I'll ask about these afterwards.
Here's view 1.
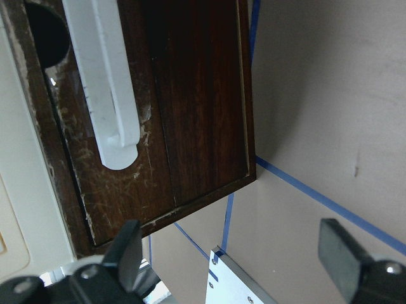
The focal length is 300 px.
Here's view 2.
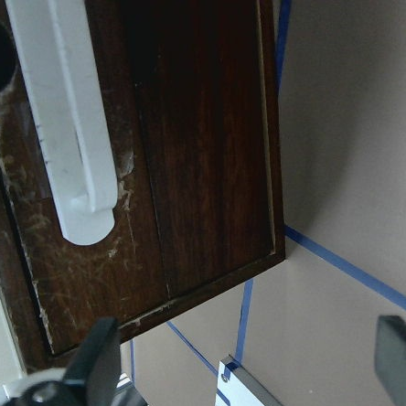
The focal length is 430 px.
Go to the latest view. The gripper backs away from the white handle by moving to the right.
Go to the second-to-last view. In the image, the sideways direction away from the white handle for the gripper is right.
